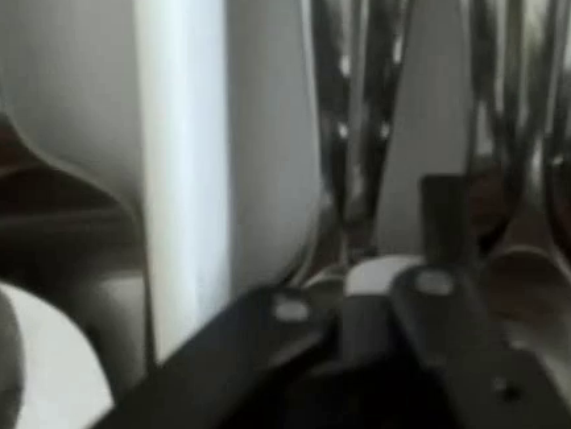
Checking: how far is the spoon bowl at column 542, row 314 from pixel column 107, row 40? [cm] Approximately 9.2 cm
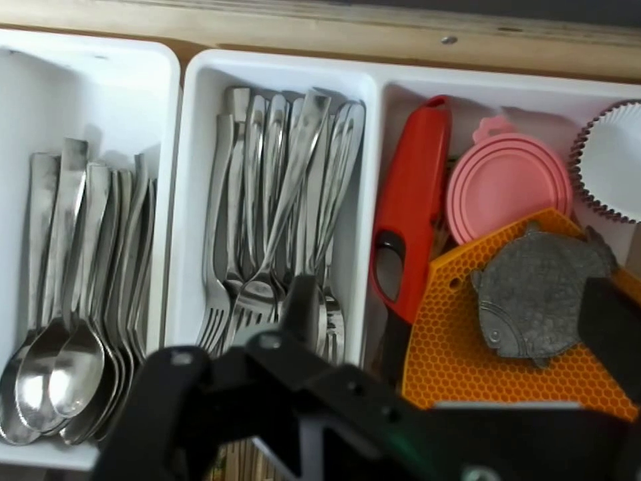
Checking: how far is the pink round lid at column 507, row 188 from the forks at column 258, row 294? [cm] Approximately 18.5 cm
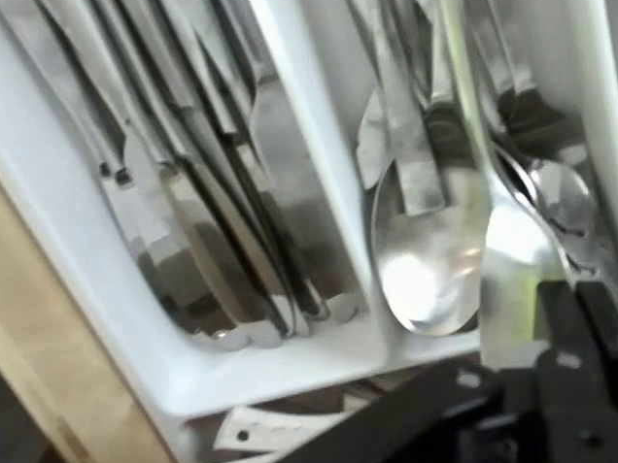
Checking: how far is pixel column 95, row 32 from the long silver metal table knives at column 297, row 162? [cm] Approximately 9.4 cm
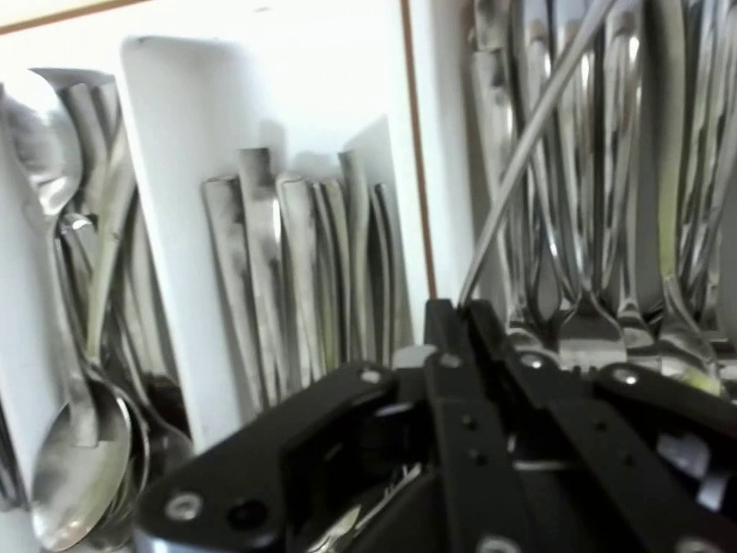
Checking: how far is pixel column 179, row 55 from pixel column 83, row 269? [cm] Approximately 12.7 cm
